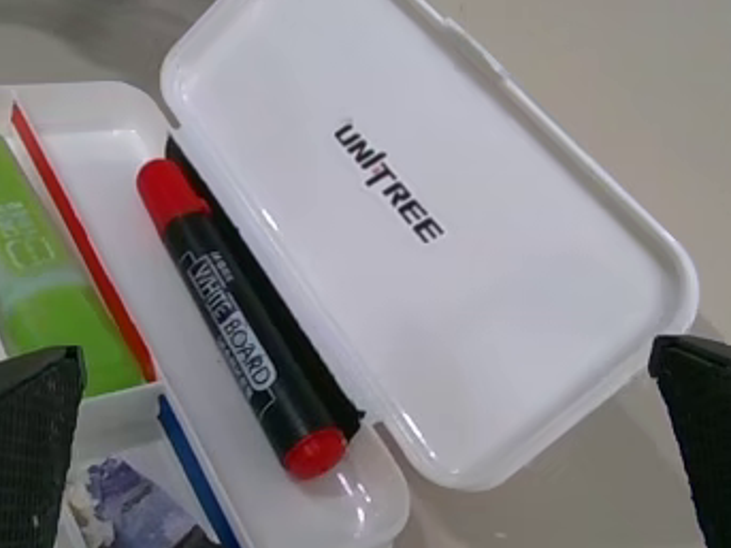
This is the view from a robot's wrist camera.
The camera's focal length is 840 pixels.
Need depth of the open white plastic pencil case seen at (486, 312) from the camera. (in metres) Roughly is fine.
0.24
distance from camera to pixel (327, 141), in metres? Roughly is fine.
0.29
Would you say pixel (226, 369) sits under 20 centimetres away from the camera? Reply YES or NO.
NO
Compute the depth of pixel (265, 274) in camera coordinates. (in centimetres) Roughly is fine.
27
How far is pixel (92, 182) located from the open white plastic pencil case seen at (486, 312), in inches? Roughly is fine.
6
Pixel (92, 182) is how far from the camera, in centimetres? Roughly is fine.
30
